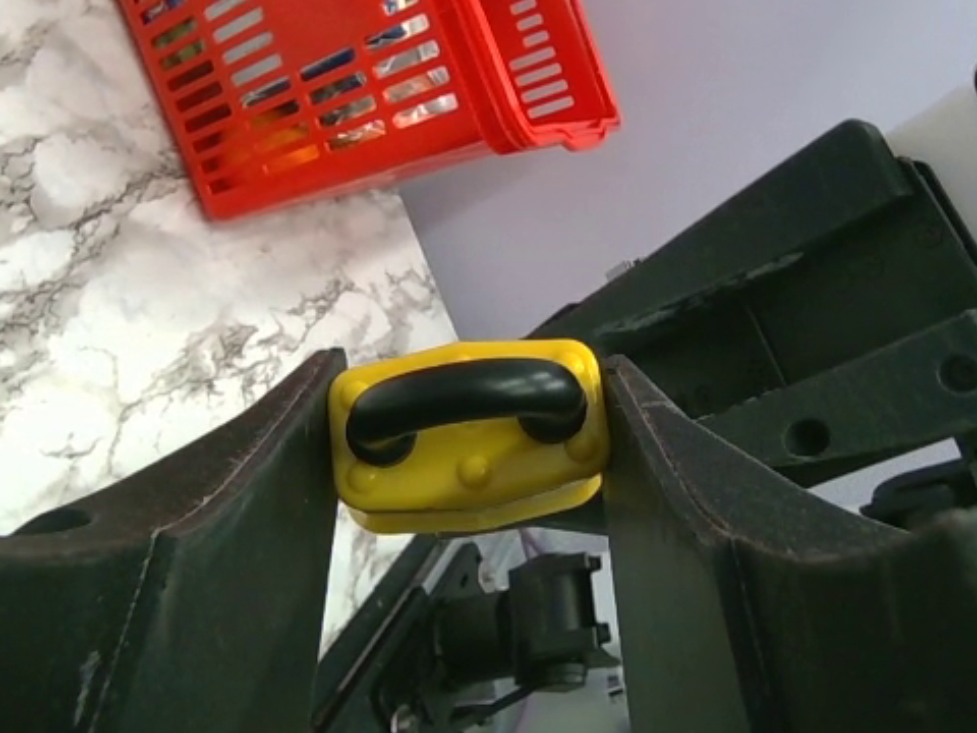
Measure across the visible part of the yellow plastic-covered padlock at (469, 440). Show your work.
True size ≈ 3.3 cm
Opposite edges: (461, 343), (478, 531)
Size in the image = √((478 - 461)² + (531 - 343)²) = 189 px
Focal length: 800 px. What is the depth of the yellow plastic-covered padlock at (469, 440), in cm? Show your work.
Distance from the camera = focal length · true size / size in the image = 800 · 3.3 / 189 = 14.0 cm
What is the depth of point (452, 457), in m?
0.13
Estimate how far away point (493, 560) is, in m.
0.74
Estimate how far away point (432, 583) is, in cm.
64.7
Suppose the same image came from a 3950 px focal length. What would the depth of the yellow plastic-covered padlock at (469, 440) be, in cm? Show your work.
Distance from the camera = focal length · true size / size in the image = 3950 · 3.3 / 189 = 69.0 cm
